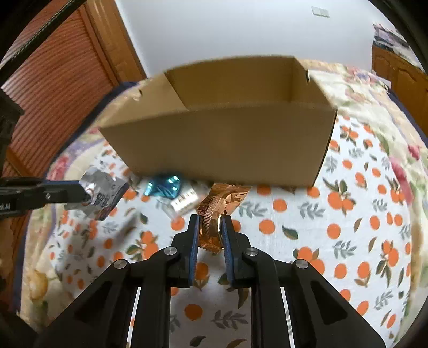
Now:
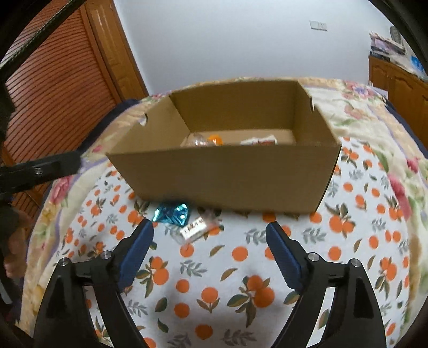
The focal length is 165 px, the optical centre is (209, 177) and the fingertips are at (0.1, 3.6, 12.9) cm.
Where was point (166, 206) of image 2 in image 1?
[158, 179]
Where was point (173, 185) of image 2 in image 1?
[164, 155]
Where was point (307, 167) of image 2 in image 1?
[301, 131]
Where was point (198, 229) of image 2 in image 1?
[189, 201]
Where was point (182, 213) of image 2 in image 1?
[174, 185]
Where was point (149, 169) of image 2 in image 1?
[140, 138]
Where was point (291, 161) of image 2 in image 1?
[284, 124]
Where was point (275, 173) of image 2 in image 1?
[268, 137]
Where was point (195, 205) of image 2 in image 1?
[187, 177]
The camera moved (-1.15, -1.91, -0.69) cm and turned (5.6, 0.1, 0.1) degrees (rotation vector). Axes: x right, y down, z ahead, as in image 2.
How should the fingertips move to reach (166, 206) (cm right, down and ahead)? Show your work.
Match in image 1: (158, 179)
Lens distortion: small
Corrected for the turn = (158, 179) rotated by (-5.6, -0.1, -0.1) degrees = (157, 195)
Parallax in y = 195 - 206 = -11 px
Pixels from centre = 195 - 177 = 18 px
Depth = (focal length * move down - pixels from centre * move ahead) / parallax = (165 * (-1.91) - 18 * (-0.69)) / (-11) = (-315.15 - (-12.42)) / (-11) = -302.73 / (-11) = 27.5 cm
Right of the camera ~ -7.4 cm
Down from the camera ~ 5.0 cm
From the fingertips = (right, down, depth) - fingertips = (-7.4, 5.0, 27.5) - (0.1, 3.6, 12.9) = (-7.5, 1.4, 14.6) cm
If I closed now, would that point be between the fingertips? no
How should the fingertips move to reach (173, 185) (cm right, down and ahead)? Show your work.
Match in image 1: (164, 155)
Lens distortion: small
Corrected for the turn = (164, 155) rotated by (-5.6, -0.1, -0.1) degrees = (164, 171)
Parallax in y = 171 - 185 = -14 px
Pixels from centre = 171 - 177 = -6 px
Depth = (focal length * move down - pixels from centre * move ahead) / parallax = (165 * (-1.91) - (-6) * (-0.69)) / (-14) = (-315.15 - 4.14) / (-14) = -319.29 / (-14) = 22.8 cm
Right of the camera = (x - centre x) * depth / focal length = (173 - 209) * 22.8 / 165 = -5.0 cm
Down from the camera = (y - centre y) * depth / focal length = (185 - 177) * 22.8 / 165 = 1.1 cm
From the fingertips = (right, down, depth) - fingertips = (-5.0, 1.1, 22.8) - (0.1, 3.6, 12.9) = (-5.1, -2.5, 9.9) cm
If I closed now, would that point be between the fingertips? no
